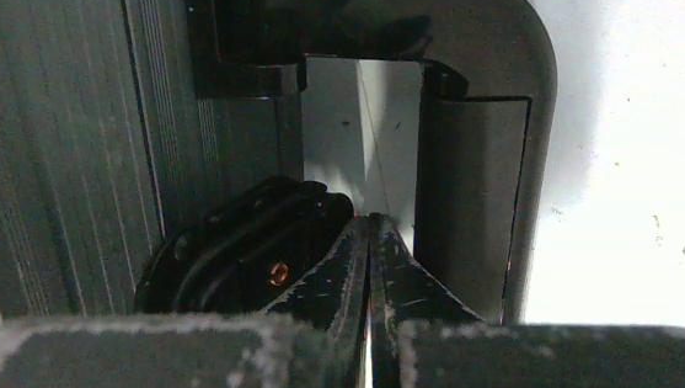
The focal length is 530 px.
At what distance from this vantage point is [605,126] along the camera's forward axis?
10.8 cm

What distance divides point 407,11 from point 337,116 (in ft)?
0.178

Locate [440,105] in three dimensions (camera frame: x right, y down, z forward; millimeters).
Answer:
(19, -17, 102)

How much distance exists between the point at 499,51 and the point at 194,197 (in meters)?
0.065

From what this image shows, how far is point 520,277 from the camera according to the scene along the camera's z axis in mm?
124

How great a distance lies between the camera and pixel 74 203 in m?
0.082

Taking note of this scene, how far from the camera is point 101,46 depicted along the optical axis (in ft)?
0.261

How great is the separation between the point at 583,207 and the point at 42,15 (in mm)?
109

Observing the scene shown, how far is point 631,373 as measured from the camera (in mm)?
32

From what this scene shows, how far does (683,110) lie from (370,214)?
76 millimetres

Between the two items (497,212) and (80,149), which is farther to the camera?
(497,212)

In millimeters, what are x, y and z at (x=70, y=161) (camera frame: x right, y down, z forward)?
(-40, -5, 80)

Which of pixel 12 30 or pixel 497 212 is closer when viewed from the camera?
pixel 12 30

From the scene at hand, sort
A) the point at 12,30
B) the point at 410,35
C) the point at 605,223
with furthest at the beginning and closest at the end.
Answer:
the point at 605,223 → the point at 410,35 → the point at 12,30

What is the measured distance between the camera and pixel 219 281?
0.107 meters

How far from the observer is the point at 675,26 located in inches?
3.69

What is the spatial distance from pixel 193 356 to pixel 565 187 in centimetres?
10.3

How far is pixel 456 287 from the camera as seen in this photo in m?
0.119

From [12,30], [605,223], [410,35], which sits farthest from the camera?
[605,223]

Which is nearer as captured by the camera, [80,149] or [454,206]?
[80,149]

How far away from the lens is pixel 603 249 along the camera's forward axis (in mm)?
119

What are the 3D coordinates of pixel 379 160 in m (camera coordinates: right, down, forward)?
(0.010, -0.009, 0.142)

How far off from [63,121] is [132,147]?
0.013 meters
